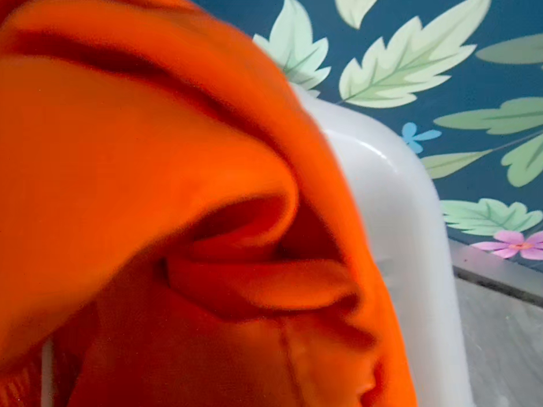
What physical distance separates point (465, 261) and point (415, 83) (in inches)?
7.66

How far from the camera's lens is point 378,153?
18.0 centimetres

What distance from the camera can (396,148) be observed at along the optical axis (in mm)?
182

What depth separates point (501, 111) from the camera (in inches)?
9.74

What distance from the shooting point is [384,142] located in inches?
7.11

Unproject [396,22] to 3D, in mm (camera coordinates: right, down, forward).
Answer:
(50, -74, 197)

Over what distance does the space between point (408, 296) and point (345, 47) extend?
11.1 cm

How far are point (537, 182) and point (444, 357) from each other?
0.607 ft

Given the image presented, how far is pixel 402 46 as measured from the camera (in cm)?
20.8

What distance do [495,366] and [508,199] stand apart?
114 mm

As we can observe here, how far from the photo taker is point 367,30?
19.9 centimetres

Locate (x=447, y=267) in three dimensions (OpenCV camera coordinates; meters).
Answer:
(0.063, 0.024, 0.176)

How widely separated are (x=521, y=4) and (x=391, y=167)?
76 millimetres

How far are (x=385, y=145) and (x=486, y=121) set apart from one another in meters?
0.100

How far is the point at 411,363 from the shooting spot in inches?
6.44

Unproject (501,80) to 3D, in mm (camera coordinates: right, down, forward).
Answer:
(102, -54, 229)

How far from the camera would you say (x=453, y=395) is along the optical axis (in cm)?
15.9

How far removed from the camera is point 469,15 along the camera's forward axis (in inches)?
7.71
